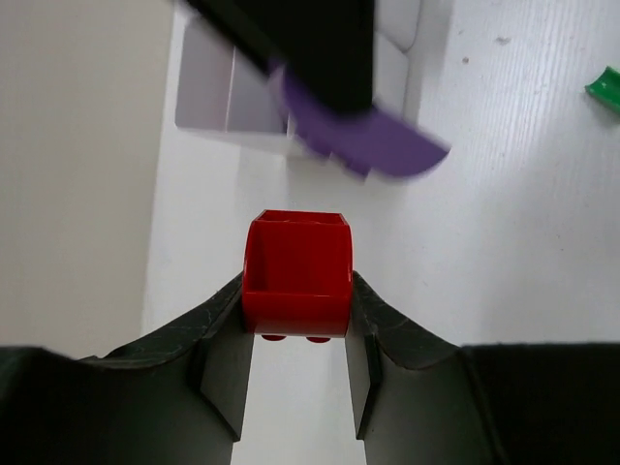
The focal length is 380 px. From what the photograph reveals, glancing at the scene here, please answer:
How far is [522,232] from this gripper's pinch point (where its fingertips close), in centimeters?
19.5

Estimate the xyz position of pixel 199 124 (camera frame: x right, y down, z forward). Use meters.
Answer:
(-0.103, -0.102, 0.341)

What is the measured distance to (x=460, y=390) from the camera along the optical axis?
1.56 inches

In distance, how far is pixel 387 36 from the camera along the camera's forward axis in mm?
300

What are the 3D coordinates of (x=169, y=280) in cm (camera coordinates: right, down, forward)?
(-22.2, 6.6, 58.3)

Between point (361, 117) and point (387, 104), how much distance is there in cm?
21.4

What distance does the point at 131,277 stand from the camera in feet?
2.010

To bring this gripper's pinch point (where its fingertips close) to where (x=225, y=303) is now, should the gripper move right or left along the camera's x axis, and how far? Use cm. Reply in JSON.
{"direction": "left", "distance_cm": 1.9}

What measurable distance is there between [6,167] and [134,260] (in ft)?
0.691

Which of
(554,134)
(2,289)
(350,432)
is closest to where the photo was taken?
(554,134)

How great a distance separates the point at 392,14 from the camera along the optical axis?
0.296 meters

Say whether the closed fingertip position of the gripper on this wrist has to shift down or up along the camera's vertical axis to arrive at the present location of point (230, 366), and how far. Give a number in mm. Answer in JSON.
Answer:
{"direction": "down", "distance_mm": 19}

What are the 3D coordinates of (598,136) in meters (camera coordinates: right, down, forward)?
(0.183, -0.065, 0.240)

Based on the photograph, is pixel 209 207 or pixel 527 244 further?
pixel 209 207

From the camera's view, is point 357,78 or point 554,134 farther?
point 554,134

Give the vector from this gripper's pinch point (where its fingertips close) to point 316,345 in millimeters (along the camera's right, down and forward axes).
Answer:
(9, 94, 239)

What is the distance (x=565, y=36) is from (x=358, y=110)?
0.235 metres

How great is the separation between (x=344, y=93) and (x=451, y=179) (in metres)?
0.221

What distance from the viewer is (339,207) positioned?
374 mm

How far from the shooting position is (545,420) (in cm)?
3.0

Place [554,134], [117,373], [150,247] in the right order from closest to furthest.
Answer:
[117,373]
[554,134]
[150,247]

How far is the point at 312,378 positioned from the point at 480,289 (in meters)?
0.196

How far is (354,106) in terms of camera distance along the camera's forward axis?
0.357ft

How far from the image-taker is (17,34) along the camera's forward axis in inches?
18.22

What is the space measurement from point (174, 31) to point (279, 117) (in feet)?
1.245

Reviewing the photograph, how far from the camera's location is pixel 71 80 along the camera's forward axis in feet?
1.676

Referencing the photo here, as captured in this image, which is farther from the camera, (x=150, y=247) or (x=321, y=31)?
(x=150, y=247)
